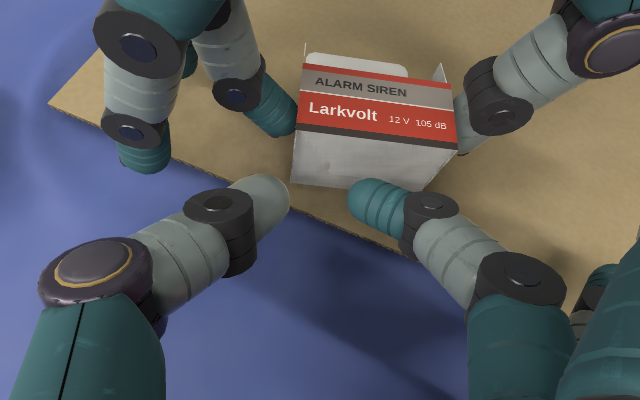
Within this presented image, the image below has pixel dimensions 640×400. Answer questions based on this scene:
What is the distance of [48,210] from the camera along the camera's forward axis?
0.229m

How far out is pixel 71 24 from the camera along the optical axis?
0.292 meters

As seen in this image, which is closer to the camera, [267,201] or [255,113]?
[267,201]

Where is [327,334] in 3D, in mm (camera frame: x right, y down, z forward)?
(4, 80, 218)

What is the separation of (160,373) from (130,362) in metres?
0.012

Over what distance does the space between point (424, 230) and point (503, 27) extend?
0.894 feet

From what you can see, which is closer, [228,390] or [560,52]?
[560,52]

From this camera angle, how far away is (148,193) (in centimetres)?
24.2

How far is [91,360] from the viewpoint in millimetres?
92

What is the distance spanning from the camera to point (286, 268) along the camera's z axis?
0.232 metres

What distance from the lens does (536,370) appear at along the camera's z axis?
0.095 m

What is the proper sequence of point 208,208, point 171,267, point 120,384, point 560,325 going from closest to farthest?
1. point 120,384
2. point 560,325
3. point 171,267
4. point 208,208

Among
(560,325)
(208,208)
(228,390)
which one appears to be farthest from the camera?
(228,390)

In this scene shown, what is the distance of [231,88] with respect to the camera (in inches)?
7.45

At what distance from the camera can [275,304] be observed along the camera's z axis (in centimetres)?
22.2

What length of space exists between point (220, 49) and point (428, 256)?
13.2 cm

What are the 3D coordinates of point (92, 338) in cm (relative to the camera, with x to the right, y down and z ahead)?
(-6.1, 3.7, 9.8)

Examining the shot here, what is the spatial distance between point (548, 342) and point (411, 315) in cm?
12.9

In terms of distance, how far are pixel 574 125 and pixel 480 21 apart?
125mm

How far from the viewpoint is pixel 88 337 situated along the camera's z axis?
0.322ft

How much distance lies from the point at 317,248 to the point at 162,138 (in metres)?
0.115

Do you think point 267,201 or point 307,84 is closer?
point 267,201

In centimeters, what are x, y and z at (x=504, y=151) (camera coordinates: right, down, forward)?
(14.1, -3.7, 27.8)
